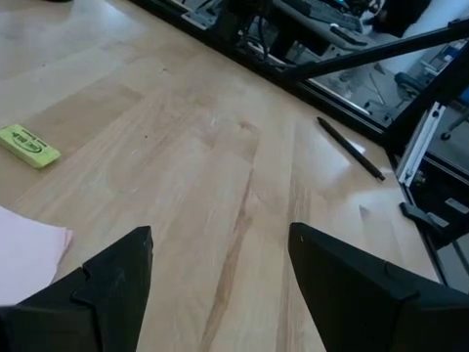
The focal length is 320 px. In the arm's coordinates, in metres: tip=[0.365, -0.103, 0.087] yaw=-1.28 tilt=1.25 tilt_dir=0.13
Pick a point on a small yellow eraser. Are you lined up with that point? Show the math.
Small yellow eraser: at (14, 137)
Where the gripper would land, going straight down: (130, 338)
Gap right in the picture ~ -0.105 m
Gap up in the picture ~ 0.117 m
Picture right, in the arm's axes = (cos(yaw), sin(yaw)) = (cos(-1.28), sin(-1.28)) = (0.287, -0.958)
Picture up, in the arm's axes = (-sin(yaw), cos(yaw)) = (0.958, 0.287)
Move = gap right * picture right + gap up * picture up = -0.105 * (0.287, -0.958) + 0.117 * (0.958, 0.287) = (0.082, 0.134) m
Goal = tip + move = (0.365, -0.103) + (0.082, 0.134) = (0.447, 0.031) m
Length of the move = sqrt(0.082**2 + 0.134**2) = 0.157 m
Lined up (within 0.02 m)? 0.157 >= 0.02, so no
